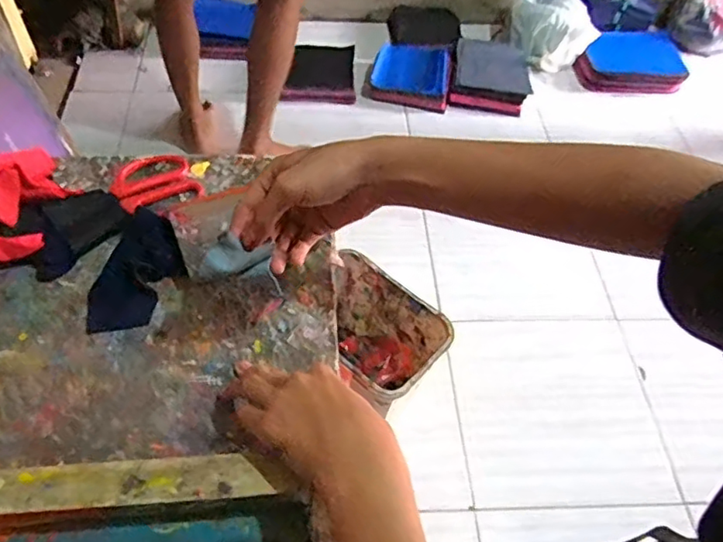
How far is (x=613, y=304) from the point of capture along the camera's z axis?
1343 millimetres

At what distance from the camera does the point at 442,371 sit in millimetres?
1277

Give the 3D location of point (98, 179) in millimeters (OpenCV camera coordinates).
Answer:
(-288, -101, 634)

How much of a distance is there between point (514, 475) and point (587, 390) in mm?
260

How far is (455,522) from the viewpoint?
1.080m

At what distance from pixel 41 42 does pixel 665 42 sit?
200.7cm

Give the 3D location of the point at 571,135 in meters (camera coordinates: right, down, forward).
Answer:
(0.674, -0.435, 1.940)

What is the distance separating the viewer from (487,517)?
1100 mm

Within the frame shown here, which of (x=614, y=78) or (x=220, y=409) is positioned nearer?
(x=220, y=409)

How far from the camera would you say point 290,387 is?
1.350ft

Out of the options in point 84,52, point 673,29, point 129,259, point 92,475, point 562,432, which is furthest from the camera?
point 673,29

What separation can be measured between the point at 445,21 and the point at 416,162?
1812 millimetres

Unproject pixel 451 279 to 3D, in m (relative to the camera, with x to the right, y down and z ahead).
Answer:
(0.208, 0.021, 1.388)

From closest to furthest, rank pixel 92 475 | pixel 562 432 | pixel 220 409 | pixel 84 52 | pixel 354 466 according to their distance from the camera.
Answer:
pixel 354 466 → pixel 92 475 → pixel 220 409 → pixel 562 432 → pixel 84 52

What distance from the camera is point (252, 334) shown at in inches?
20.78

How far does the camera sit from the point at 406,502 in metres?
0.360

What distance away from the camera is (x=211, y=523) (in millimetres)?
424

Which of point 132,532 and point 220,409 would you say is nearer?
point 132,532

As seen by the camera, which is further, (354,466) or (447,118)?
(447,118)

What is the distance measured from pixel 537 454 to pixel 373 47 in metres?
1.391

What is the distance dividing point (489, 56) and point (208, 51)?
0.875 metres

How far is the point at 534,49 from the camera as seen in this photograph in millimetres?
1959

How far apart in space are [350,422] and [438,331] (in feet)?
2.298
